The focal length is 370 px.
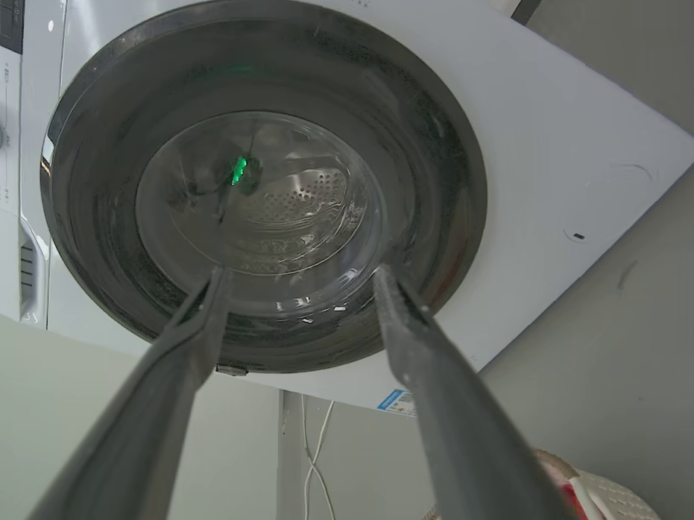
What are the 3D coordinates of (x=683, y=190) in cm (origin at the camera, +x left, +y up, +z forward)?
(-43.9, 9.1, 51.8)

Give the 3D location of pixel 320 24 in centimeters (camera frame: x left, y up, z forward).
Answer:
(2.1, 19.0, 28.9)

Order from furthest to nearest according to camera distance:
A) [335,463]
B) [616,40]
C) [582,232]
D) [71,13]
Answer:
1. [335,463]
2. [616,40]
3. [582,232]
4. [71,13]

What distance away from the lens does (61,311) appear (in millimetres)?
474

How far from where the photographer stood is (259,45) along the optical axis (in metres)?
0.290

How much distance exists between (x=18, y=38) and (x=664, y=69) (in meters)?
0.849

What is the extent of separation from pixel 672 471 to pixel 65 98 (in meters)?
0.740

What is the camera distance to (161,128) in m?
0.331

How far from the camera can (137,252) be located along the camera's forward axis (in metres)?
0.430

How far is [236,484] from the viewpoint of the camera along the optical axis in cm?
117.7

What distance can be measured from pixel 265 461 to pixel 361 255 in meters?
1.130

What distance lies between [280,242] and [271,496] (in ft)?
3.627

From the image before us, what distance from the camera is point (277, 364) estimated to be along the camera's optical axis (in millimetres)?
555

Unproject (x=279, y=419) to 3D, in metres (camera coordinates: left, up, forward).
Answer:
(0.272, -0.642, 1.455)

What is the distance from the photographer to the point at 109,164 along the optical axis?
34.5cm

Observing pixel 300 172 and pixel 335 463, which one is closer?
pixel 300 172

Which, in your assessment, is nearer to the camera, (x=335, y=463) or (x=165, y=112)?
(x=165, y=112)

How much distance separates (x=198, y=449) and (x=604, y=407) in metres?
1.146

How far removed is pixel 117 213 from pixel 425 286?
381 mm

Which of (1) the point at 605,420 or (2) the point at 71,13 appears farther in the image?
(1) the point at 605,420

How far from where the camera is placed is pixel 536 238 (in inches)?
20.71

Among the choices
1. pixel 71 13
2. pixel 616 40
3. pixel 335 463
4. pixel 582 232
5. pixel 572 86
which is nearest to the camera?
pixel 71 13

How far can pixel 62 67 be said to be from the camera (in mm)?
321
